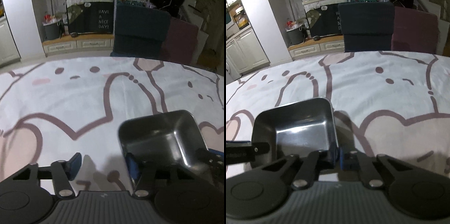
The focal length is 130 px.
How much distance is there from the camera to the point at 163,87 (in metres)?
0.279

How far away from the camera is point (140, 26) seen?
2.442 feet

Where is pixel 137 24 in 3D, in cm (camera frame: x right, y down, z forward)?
(18.2, -61.2, 72.8)

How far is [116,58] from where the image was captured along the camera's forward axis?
32.9 centimetres

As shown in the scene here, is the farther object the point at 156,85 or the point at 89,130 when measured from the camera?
the point at 156,85

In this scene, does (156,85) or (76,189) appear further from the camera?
(156,85)

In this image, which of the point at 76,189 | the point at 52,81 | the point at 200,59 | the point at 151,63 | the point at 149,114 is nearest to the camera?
the point at 76,189

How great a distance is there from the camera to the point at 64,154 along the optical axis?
179 mm

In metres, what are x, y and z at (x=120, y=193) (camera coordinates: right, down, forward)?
(0.005, 0.042, 0.057)

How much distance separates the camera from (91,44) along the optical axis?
164.8 centimetres

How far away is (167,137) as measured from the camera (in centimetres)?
19.4

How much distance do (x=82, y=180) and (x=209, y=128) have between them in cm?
27.8

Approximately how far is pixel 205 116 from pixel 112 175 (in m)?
0.248

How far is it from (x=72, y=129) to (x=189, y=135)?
7.32 inches

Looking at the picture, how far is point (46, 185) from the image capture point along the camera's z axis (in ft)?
0.480

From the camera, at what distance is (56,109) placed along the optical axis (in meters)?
0.225

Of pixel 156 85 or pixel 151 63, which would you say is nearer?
pixel 156 85

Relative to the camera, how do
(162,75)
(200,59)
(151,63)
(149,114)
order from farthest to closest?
(200,59) → (151,63) → (162,75) → (149,114)

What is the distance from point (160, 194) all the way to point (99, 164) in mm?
134

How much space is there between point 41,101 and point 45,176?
7.67 inches

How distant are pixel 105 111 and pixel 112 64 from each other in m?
0.147

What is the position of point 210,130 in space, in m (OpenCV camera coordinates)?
(0.221, 0.034, 0.223)

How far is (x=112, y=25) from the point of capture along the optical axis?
4.870ft
